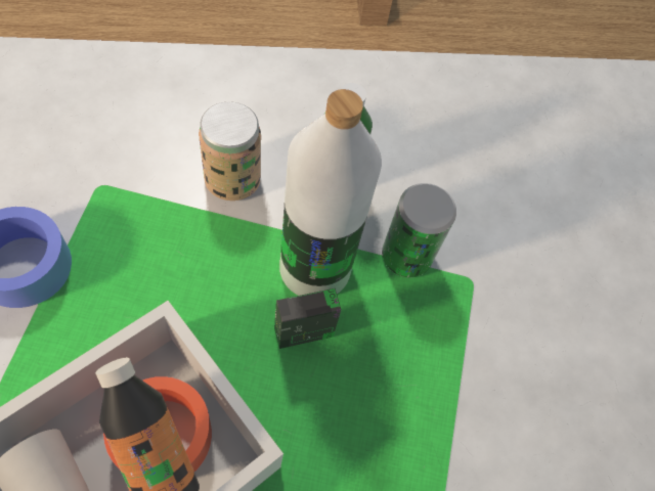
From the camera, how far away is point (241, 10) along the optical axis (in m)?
2.183

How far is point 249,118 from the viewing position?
2.548ft

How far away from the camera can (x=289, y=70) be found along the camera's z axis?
97.0 centimetres

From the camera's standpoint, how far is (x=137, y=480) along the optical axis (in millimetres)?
588

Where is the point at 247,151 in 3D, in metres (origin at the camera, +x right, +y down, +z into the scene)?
(-0.093, -0.108, 0.775)

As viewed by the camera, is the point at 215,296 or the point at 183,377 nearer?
the point at 183,377

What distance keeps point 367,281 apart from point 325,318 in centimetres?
11.8

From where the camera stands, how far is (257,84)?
37.48 inches

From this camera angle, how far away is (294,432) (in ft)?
2.393

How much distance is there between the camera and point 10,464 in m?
0.624

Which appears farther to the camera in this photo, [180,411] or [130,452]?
[180,411]

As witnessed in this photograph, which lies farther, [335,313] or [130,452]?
[335,313]

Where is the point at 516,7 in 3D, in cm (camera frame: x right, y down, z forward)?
(66.5, -83.7, 232.3)

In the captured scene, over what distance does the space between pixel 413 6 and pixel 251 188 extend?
1.658 m

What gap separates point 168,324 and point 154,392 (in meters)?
0.122

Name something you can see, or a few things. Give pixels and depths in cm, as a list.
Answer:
- jar [230,150]: 76.2 cm
- can [418,229]: 72.6 cm
- bottle [142,433]: 58.0 cm

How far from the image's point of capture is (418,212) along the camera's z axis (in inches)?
28.84

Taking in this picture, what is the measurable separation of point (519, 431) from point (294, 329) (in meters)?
0.283
